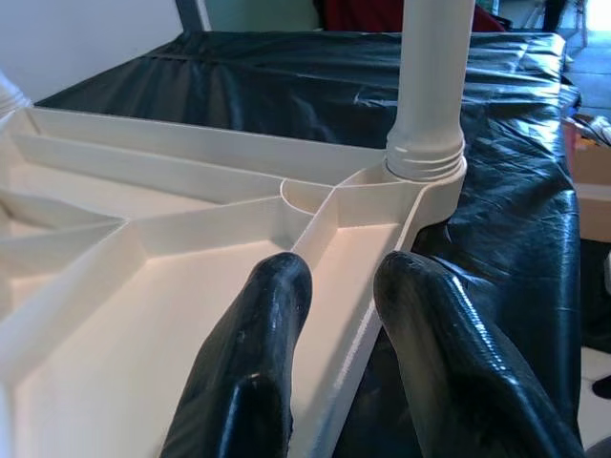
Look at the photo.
The real-world distance between pixel (165, 253) and pixel (451, 323) is approximately 23.0 cm.
Between pixel (246, 318) and pixel (522, 236), the distance is 22.0 cm.
The photo places pixel (538, 299) at a depth of 20.3 cm.
Depth comparison of pixel (522, 236) and pixel (451, 323): the farther is pixel (522, 236).
The depth of pixel (165, 253) is 26.1 cm.
Measured point to point, pixel (408, 177) and pixel (538, 299) are 9.9 cm apart.
Pixel (246, 318) appears at a camera distance of 6.9 cm.
From the lens, pixel (408, 177) is about 24.3 cm away.
